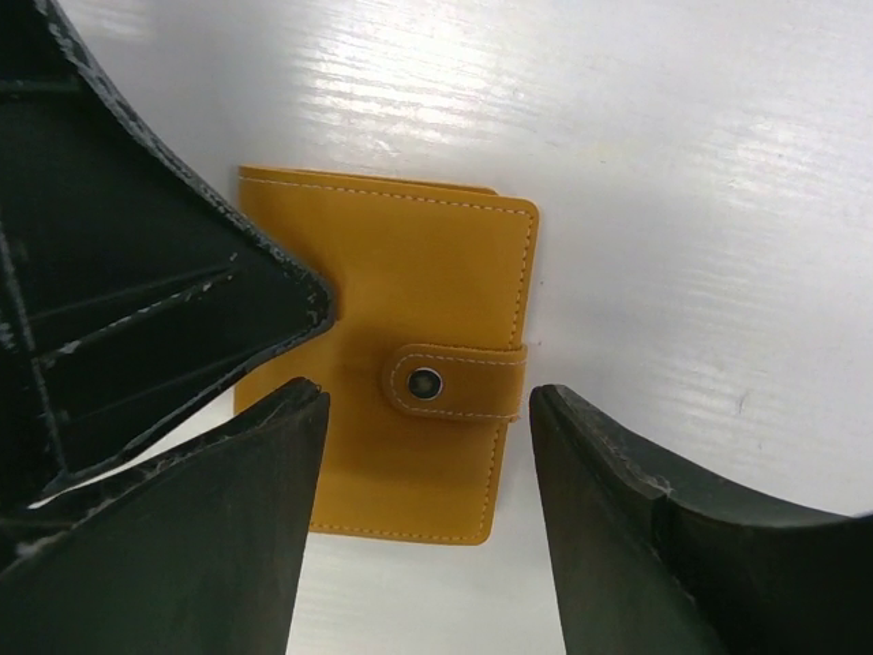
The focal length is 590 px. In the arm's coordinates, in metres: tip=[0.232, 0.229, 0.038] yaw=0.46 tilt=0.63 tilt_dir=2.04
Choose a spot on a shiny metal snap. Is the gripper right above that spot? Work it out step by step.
Shiny metal snap: pixel (426, 382)
Spot straight below the gripper: (427, 378)
Gap right in the picture ≈ 0.000 m
Gap up in the picture ≈ -0.001 m
Picture right, in the arm's axes = (cos(yaw), sin(yaw)) = (cos(0.46), sin(0.46)) = (0.896, 0.444)
Picture up, in the arm's axes = (-sin(yaw), cos(yaw)) = (-0.444, 0.896)
Move = gap right × picture right + gap up × picture up = 0.000 × (0.896, 0.444) + (-0.001) × (-0.444, 0.896) = (0.000, -0.001) m
New position = tip + move = (0.232, 0.229) + (0.000, -0.001) = (0.232, 0.228) m
Length of the move = √(0.000² + (-0.001)²) = 0.001 m
Lined up (within 0.02 m)? 0.001 < 0.02, so yes
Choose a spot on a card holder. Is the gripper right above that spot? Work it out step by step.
Card holder: pixel (418, 246)
Spot straight below the gripper: (427, 378)
Gap right in the picture ≈ -0.003 m
Gap up in the picture ≈ 0.036 m
Picture right, in the arm's axes = (cos(yaw), sin(yaw)) = (cos(0.46), sin(0.46)) = (0.896, 0.444)
Picture up, in the arm's axes = (-sin(yaw), cos(yaw)) = (-0.444, 0.896)
Move = gap right × picture right + gap up × picture up = -0.003 × (0.896, 0.444) + 0.036 × (-0.444, 0.896) = (-0.019, 0.031) m
New position = tip + move = (0.232, 0.229) + (-0.019, 0.031) = (0.213, 0.260) m
Length of the move = √((-0.019)² + 0.031²) = 0.036 m
Lined up (within 0.02 m)? 0.036 ≥ 0.02, so no
